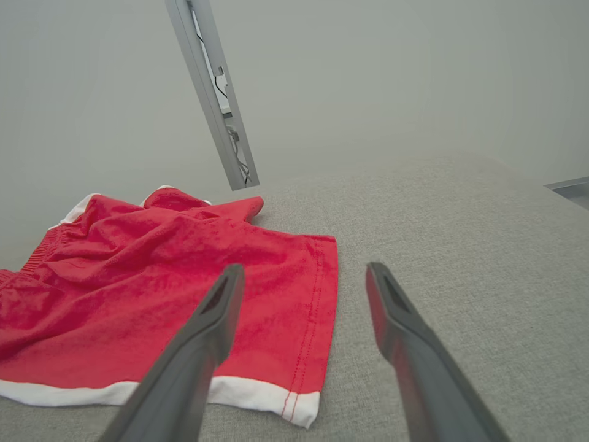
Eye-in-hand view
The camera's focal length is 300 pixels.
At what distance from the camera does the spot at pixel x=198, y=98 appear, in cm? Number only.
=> 64.2
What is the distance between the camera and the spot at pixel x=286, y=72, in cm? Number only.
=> 63.5
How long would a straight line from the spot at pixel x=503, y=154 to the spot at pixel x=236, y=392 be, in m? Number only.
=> 0.856
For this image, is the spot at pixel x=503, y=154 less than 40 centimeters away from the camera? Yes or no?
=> No
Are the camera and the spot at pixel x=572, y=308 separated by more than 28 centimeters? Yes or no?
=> No
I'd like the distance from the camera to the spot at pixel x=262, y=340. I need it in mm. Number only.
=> 187
